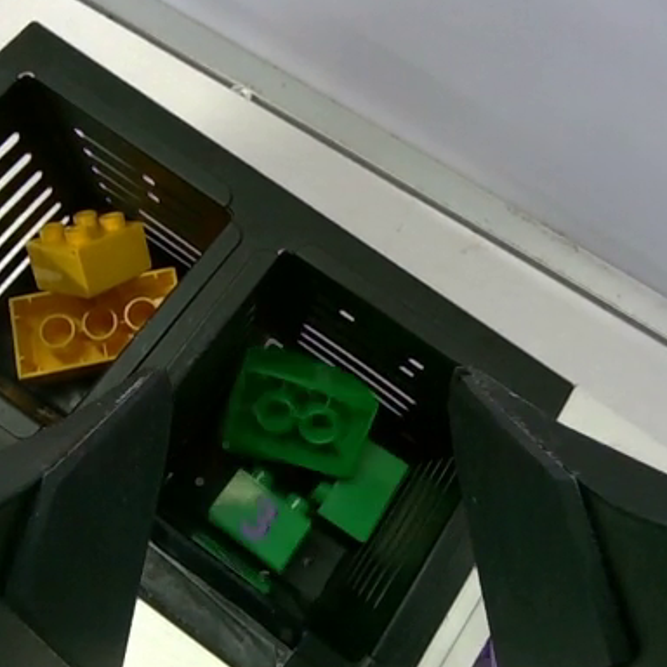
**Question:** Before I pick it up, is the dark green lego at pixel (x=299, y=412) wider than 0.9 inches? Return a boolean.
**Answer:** True

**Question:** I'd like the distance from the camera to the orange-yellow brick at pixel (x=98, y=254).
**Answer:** 246 millimeters.

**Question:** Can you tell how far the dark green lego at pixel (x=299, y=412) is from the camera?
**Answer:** 232 millimeters.

